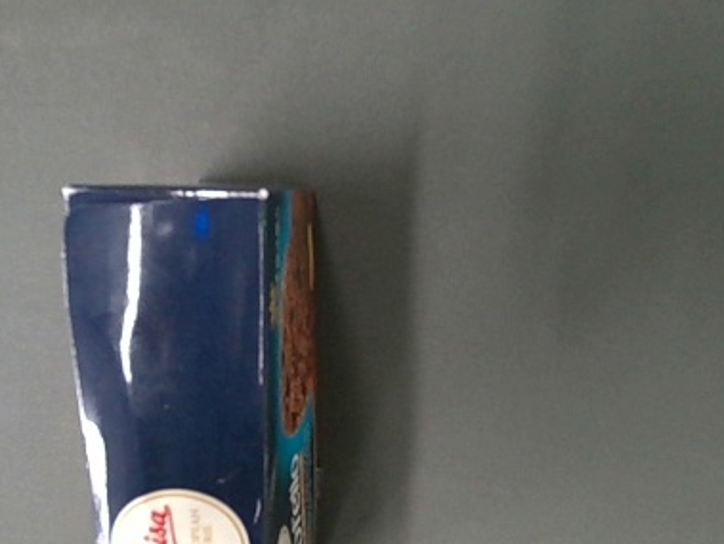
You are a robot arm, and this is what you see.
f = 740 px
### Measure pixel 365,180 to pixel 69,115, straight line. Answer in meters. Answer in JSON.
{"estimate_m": 0.105}

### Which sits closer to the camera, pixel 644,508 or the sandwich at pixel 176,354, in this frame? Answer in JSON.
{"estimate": null}

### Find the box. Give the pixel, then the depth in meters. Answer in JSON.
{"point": [199, 409], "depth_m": 0.134}

